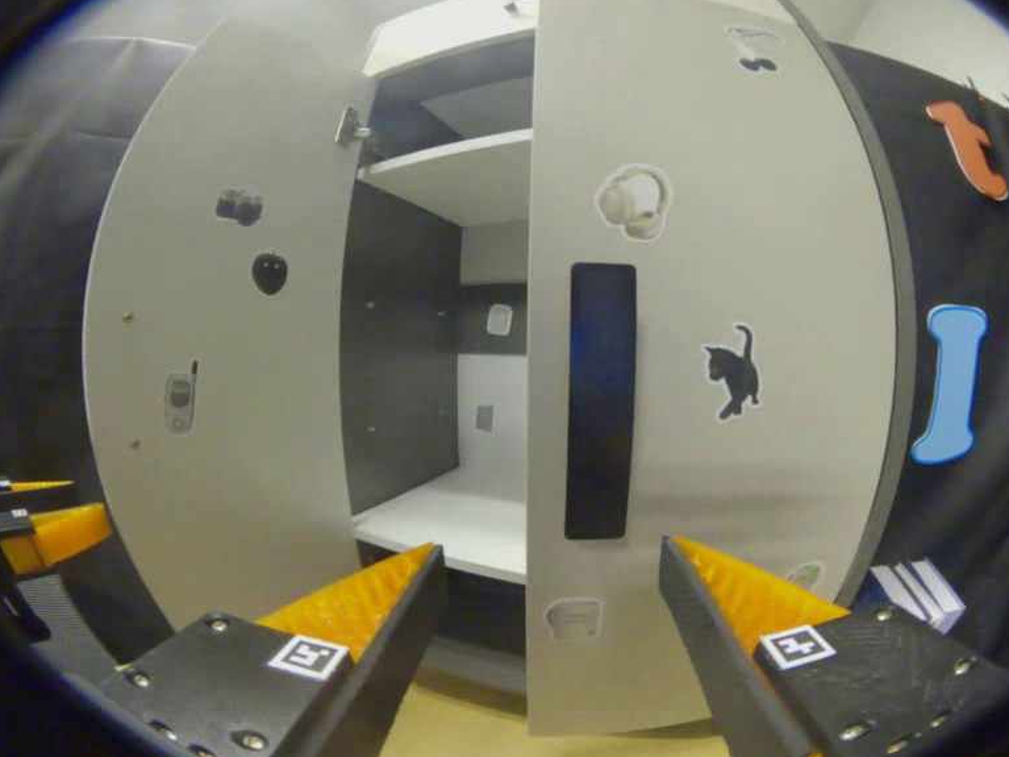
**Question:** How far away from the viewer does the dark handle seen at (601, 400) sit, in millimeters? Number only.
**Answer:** 232

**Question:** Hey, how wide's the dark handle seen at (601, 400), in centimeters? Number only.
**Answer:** 3.7

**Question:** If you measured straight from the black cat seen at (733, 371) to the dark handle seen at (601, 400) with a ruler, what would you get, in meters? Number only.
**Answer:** 0.081

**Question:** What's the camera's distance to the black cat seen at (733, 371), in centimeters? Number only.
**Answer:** 23.0

